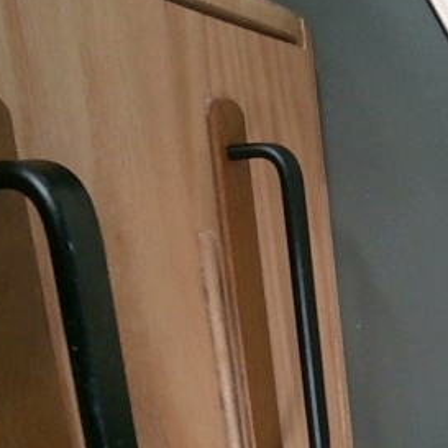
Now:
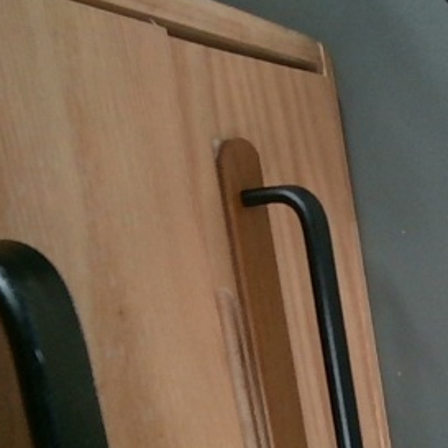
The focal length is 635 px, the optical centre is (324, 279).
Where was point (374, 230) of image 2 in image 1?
[343, 194]
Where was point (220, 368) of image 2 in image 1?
[201, 297]
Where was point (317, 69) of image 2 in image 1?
[298, 42]
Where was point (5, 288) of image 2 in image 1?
[46, 194]
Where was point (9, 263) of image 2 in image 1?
[48, 175]
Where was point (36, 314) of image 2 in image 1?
[67, 216]
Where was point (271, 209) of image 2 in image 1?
[253, 163]
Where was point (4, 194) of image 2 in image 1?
[32, 127]
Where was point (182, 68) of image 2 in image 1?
[182, 32]
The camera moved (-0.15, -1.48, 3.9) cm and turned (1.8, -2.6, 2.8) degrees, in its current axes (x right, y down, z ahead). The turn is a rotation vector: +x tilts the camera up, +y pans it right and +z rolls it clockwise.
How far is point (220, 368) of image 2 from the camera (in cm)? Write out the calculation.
Match in image 1: (201, 297)
Lens distortion: small
With the camera's turn undone = (201, 297) rotated by (-1.8, 2.6, -2.8) degrees = (232, 322)
Parallax in y = 322 − 368 = -46 px
Pixels from centre = 322 − 279 = 43 px
Depth = (focal length × move down − pixels from centre × move ahead) ÷ parallax = (635 × (-1.48) − 43 × 3.9) ÷ (-46) = (-939.8 − 167.7) ÷ (-46) = -1107.5 ÷ (-46) = 24.1 cm
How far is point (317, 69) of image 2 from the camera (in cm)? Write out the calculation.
Match in image 1: (298, 42)
Lens distortion: small
With the camera's turn undone = (298, 42) rotated by (-1.8, 2.6, -2.8) degrees = (316, 66)
Parallax in y = 66 − 69 = -3 px, too small to triangulate
Depth ≈ 36.6 cm
